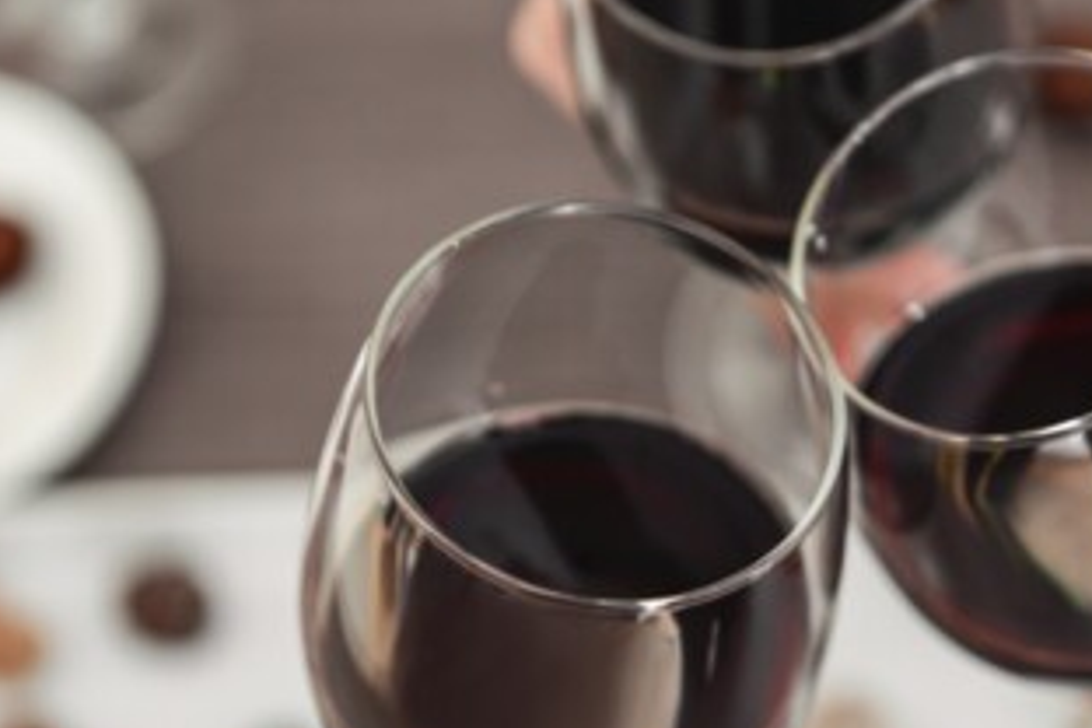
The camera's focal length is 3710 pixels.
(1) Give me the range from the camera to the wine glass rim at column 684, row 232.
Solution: Maybe 50.9cm.
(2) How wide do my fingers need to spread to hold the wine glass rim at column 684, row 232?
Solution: 6.6cm, roughly.
